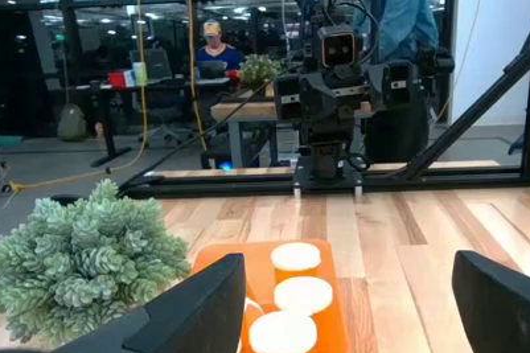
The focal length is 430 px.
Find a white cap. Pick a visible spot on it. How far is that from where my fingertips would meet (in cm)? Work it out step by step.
Where the fingertips would meet: at (353, 273), depth ≈ 11.0 cm
White cap: at (282, 332), depth ≈ 29.2 cm
Forward = object depth − fingertip depth = 29.2 − 11.0 = 18.2 cm
Right of the fingertips ≈ -3.2 cm
Down from the fingertips ≈ 7.2 cm
Straight-line distance = √(forward² + right² + down²) = √(18.2² + (-3.2)² + 7.2²) = 19.8 cm
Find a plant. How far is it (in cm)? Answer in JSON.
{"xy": [86, 261], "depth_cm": 30.8}
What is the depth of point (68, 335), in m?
0.302
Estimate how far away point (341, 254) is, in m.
0.545
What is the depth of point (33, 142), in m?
4.846
